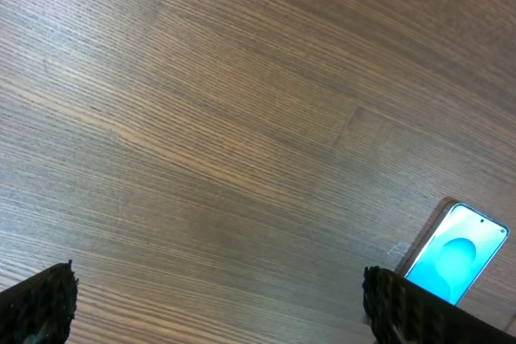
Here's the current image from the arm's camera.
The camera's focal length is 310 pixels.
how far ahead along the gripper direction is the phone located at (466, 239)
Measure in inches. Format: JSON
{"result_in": 6.2}
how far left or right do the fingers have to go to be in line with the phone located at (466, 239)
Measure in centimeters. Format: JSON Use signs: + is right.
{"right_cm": 22.2}
